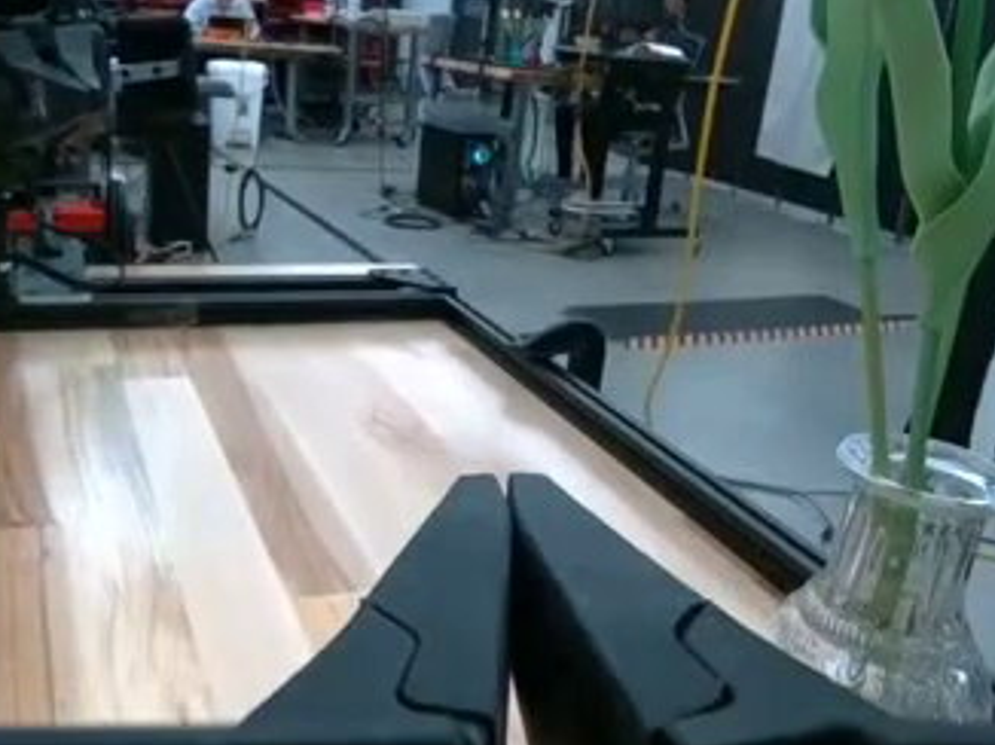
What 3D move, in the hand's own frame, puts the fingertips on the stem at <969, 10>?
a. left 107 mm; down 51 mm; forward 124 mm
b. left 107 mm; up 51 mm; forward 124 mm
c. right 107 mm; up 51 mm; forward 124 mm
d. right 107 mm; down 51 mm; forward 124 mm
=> c
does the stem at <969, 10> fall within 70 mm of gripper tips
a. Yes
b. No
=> b
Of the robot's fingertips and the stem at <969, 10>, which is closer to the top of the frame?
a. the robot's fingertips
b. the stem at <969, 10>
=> b
